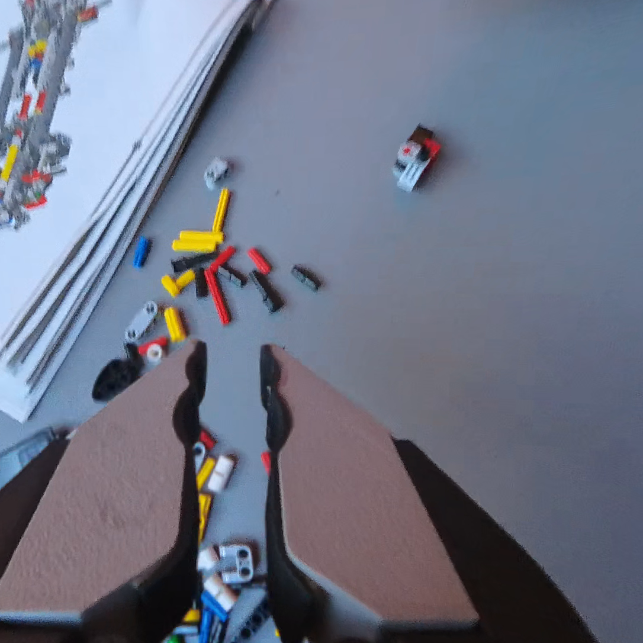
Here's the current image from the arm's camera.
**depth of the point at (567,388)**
It's 9.5 inches away.

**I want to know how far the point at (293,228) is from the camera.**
Depth: 10.2 inches.

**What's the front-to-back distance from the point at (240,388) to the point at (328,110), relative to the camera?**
The point at (328,110) is 1.8 inches farther back.

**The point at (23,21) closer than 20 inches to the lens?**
yes

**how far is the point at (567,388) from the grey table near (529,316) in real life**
About 1.5 inches, straight-line.

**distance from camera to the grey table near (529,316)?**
Its depth is about 9.8 inches.

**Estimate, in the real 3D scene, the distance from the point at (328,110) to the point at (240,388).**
6.1 inches

